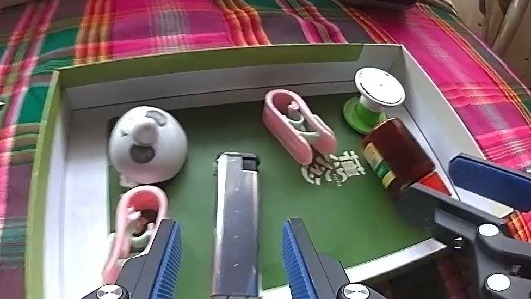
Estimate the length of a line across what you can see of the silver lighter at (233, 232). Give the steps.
Actual size ≈ 2.0 cm
Endpoints: (214, 232), (258, 232)
Size in the image = 258 − 214 = 44 px
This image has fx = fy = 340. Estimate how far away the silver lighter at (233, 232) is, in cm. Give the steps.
Depth = focal length × actual size ÷ size in the image = 340 × 2.0 ÷ 44 = 15.5 cm
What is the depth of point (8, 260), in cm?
13.7
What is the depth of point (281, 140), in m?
0.195
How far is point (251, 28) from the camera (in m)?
0.281
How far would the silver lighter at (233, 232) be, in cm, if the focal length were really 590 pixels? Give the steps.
Depth = focal length × actual size ÷ size in the image = 590 × 2.0 ÷ 44 = 26.8 cm
